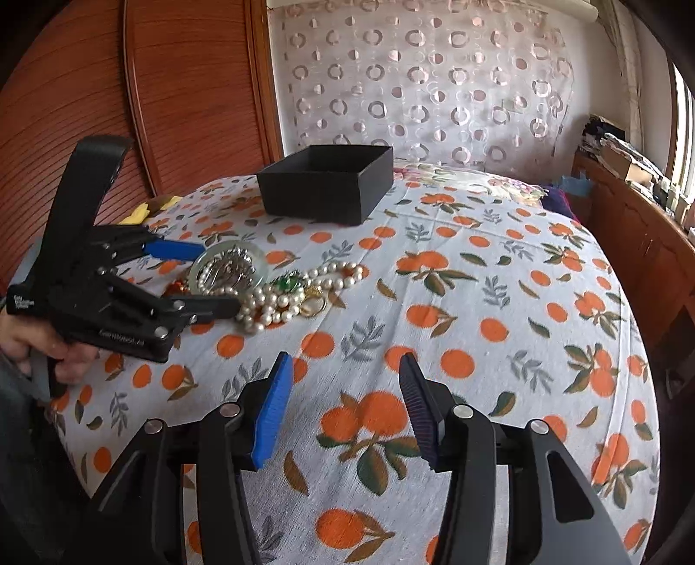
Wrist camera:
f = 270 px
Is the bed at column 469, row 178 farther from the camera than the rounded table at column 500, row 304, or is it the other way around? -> The bed
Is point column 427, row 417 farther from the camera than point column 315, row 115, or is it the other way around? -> Point column 315, row 115
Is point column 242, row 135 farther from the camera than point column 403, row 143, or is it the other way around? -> Point column 403, row 143
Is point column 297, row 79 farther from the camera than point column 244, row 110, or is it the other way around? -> Point column 297, row 79
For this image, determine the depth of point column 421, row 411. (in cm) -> Approx. 8.3 cm
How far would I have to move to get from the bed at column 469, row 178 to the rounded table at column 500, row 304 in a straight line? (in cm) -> Approx. 115.6 cm
